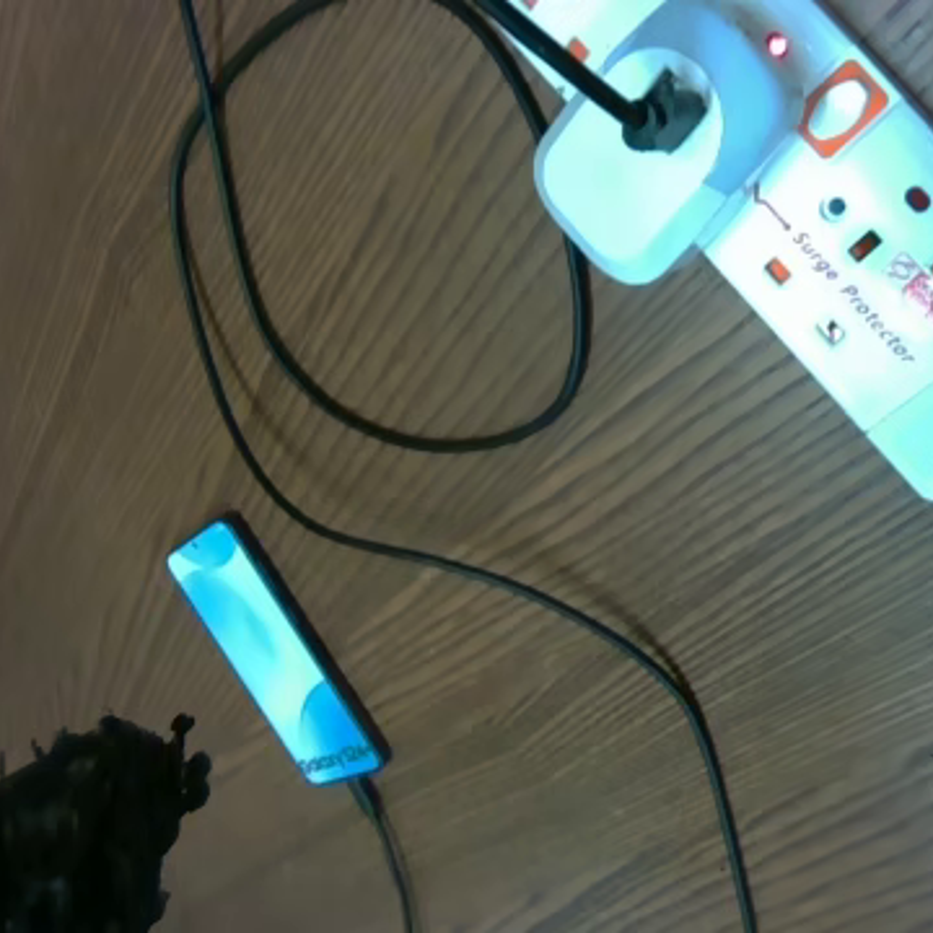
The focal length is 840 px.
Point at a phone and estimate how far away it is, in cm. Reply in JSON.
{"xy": [242, 599], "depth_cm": 44.9}
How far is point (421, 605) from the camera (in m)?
0.397
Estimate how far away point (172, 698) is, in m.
0.542
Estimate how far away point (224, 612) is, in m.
0.461
